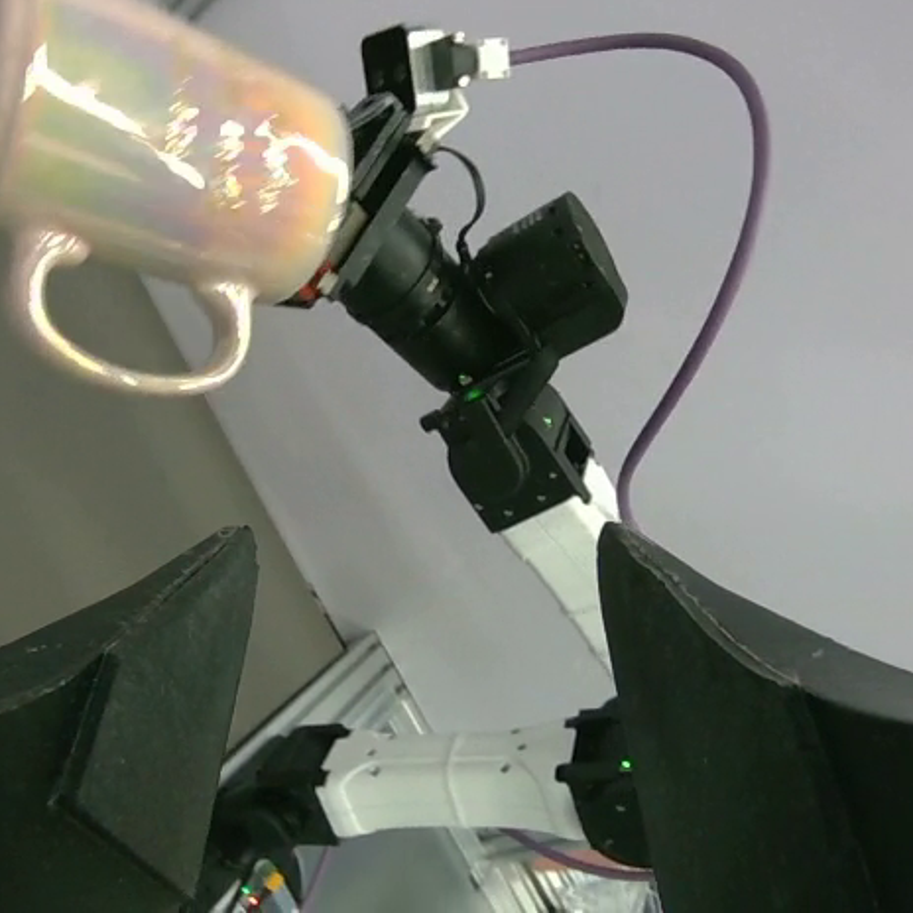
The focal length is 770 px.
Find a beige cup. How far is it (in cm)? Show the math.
Location: (105, 130)
Edges: (33, 340), (193, 30)
Size in pixels = √((193 − 33)² + (340 − 30)²) = 349 px
True size ≈ 10.3 cm
Depth = focal length × true size / size in pixels = 770 × 10.3 / 349 = 22.7 cm
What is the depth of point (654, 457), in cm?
75.1
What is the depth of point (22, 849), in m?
0.067
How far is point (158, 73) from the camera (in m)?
0.217
